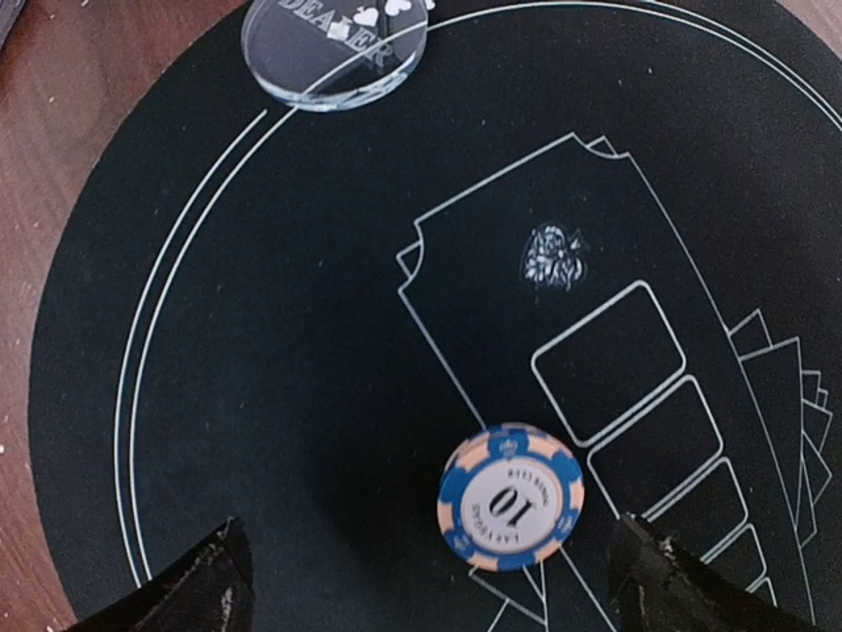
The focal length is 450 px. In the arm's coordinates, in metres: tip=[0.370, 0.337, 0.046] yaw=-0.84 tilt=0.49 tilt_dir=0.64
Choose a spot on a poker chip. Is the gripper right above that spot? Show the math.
Poker chip: at (513, 487)
Where the gripper would land: (431, 525)
Gap right in the picture ~ 0.022 m
Gap up in the picture ~ 0.010 m
Picture right, in the arm's axes = (cos(yaw), sin(yaw)) = (cos(-0.84), sin(-0.84)) = (0.667, -0.745)
Picture up, in the arm's axes = (-sin(yaw), cos(yaw)) = (0.745, 0.667)
Move = gap right * picture right + gap up * picture up = 0.022 * (0.667, -0.745) + 0.010 * (0.745, 0.667) = (0.022, -0.010) m
Goal = tip + move = (0.370, 0.337) + (0.022, -0.010) = (0.392, 0.327) m
Length of the move = sqrt(0.022**2 + (-0.010)**2) = 0.024 m
Lined up (within 0.02 m)? 0.024 >= 0.02, so no
